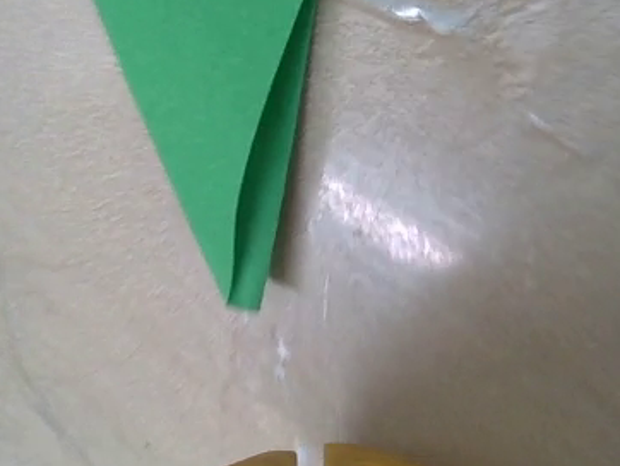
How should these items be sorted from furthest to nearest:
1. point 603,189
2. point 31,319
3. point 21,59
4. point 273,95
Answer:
point 31,319
point 21,59
point 273,95
point 603,189

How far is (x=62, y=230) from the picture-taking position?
0.128 meters

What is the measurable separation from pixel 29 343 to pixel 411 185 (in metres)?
0.102

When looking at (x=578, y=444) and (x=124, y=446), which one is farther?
(x=124, y=446)

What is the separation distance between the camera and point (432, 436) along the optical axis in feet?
0.296

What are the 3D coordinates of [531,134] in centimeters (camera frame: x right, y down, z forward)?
(2.4, -1.1, 7.2)

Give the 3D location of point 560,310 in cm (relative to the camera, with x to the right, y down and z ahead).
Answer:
(2.8, 0.9, 7.5)

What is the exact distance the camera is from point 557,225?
7.3cm

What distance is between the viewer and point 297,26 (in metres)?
0.085

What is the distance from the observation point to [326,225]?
9.1 centimetres

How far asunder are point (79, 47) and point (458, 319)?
0.076 meters

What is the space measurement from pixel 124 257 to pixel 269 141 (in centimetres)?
4.2

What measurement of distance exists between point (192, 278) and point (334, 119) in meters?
0.039

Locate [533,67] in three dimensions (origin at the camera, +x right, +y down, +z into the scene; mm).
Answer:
(23, -17, 70)

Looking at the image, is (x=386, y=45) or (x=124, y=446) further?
(x=124, y=446)

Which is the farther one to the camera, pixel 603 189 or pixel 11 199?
pixel 11 199

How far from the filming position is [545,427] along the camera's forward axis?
8.0 centimetres

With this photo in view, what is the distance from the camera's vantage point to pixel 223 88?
9.4 centimetres

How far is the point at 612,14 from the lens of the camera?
0.213 feet

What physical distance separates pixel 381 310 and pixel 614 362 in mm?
29

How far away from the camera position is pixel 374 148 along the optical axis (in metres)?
0.084

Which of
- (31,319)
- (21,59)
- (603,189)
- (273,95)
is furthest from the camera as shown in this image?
(31,319)
